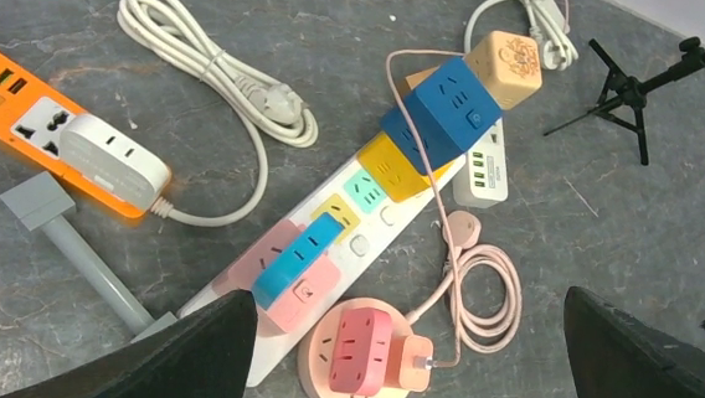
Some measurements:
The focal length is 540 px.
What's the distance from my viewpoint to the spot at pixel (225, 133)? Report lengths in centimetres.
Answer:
Looks like 47.5 cm.
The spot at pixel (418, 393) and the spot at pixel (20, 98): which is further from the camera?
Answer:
The spot at pixel (418, 393) is the more distant one.
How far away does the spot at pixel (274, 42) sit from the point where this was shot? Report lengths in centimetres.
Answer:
51.8 cm, roughly.
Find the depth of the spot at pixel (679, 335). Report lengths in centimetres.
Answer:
It's 65.4 cm away.
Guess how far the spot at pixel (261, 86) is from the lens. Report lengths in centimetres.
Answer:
Somewhere near 47.2 cm.
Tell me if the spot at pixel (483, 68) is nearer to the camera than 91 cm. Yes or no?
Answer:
Yes.
